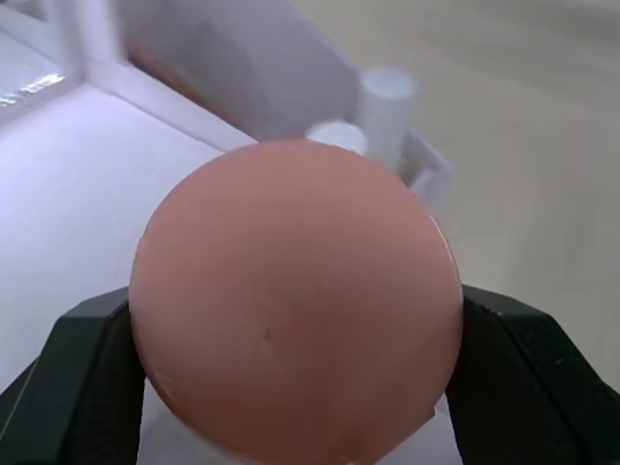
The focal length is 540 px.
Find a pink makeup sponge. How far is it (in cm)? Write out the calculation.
Pixel: (298, 301)
Edges: (129, 305), (461, 305)
Span in pixels = 461 − 129 = 332 px
Physical span ≈ 5.4 cm
Distance from the camera = focal length × physical span ÷ span in pixels = 540 × 5.4 ÷ 332 = 8.8 cm
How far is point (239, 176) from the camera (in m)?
0.09
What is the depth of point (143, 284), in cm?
8.9
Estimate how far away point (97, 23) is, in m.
0.19
